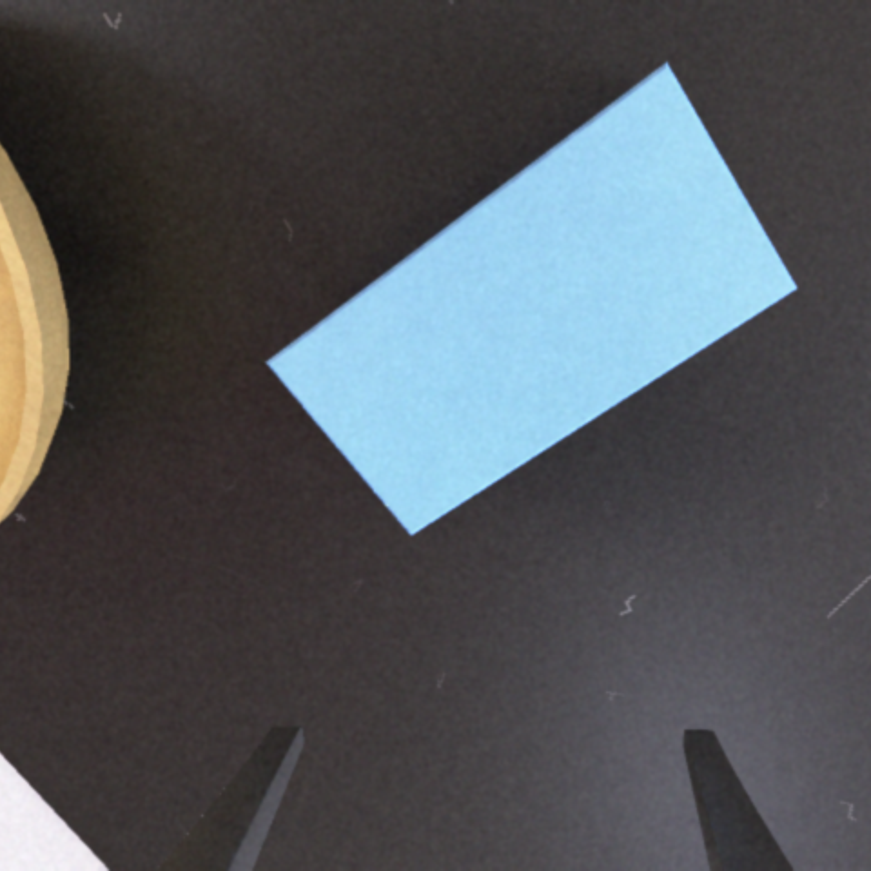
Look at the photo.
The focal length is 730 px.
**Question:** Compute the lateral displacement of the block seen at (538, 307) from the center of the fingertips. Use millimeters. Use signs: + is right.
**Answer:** +8

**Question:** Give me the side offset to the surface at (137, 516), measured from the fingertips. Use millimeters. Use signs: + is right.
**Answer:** -91

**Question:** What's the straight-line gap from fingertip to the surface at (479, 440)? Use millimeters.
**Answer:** 53

